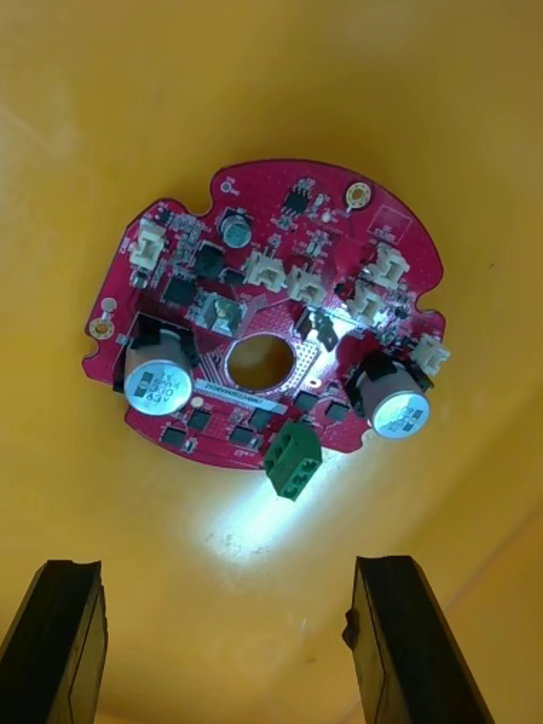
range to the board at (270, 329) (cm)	14.5
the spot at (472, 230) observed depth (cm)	16.1
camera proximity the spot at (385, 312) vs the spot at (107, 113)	spot at (107, 113)
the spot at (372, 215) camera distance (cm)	13.4
